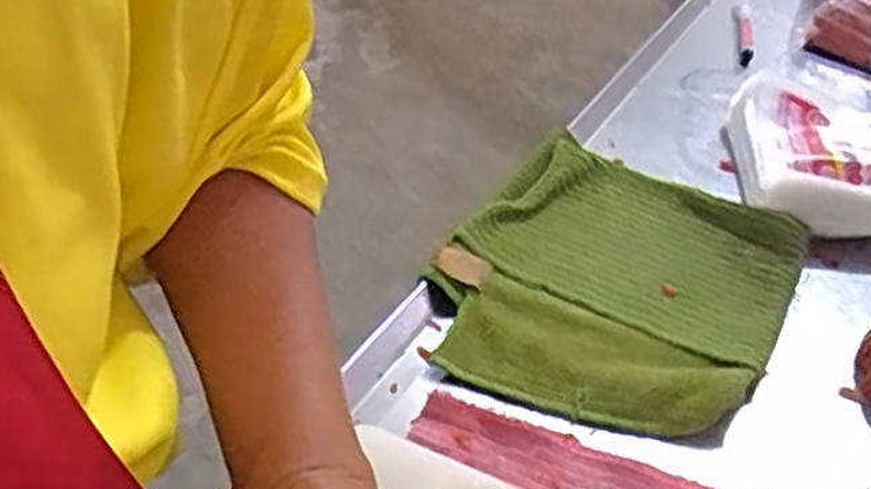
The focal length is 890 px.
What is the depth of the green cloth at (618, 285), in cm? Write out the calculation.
Opposite edges: (447, 239), (769, 361)
True size ≈ 20.9 cm
Size in pixels = sqrt((769 - 447)^2 + (361 - 239)^2) = 344 px
Depth = focal length * true size / size in pixels = 890 * 20.9 / 344 = 54.1 cm
